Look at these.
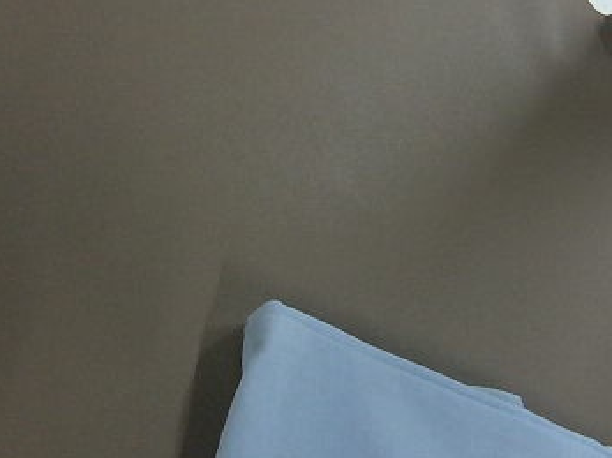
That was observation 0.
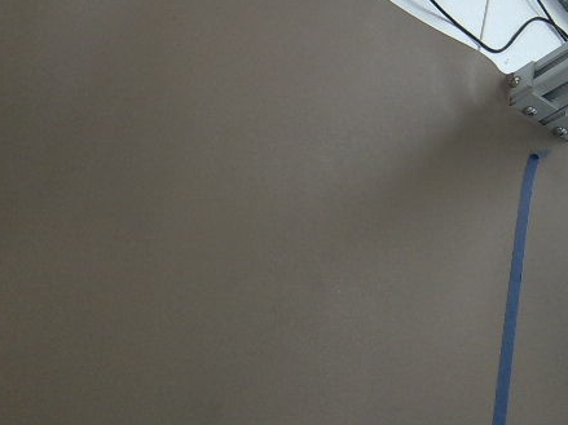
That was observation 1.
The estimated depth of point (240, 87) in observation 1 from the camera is 0.362 meters.
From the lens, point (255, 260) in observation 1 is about 0.333 meters away.
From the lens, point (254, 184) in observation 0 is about 0.297 meters away.
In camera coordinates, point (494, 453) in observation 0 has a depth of 0.306 meters.
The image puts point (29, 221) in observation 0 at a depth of 0.257 meters.
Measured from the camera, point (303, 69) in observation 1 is 0.387 meters away.
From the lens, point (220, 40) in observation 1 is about 0.366 meters away.
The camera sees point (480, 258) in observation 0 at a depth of 0.333 meters.
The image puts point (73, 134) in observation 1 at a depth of 0.310 meters.
